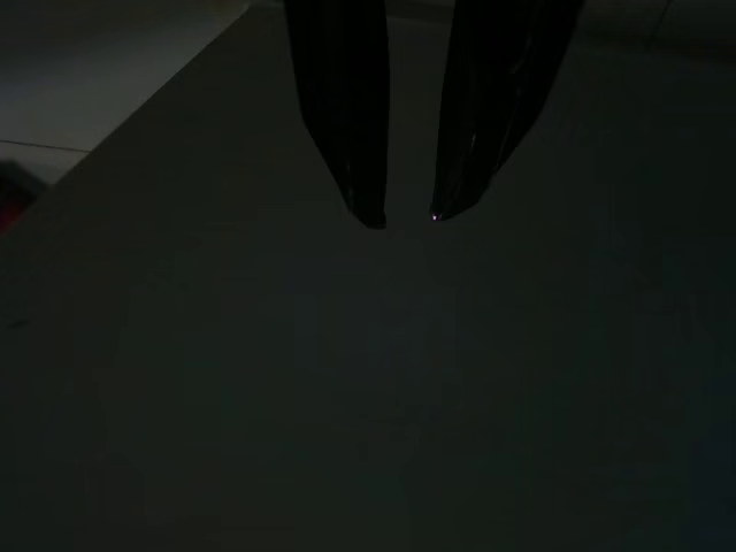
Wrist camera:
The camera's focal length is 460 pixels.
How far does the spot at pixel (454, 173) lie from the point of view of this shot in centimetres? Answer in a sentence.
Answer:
The scene depth at the spot at pixel (454, 173) is 8.4 centimeters.
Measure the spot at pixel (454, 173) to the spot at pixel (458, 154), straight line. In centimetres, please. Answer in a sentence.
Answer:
The vector from the spot at pixel (454, 173) to the spot at pixel (458, 154) has a length of 0.4 centimeters.
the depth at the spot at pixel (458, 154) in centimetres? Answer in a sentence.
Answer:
The spot at pixel (458, 154) appears at a camera distance of 8.1 centimeters.
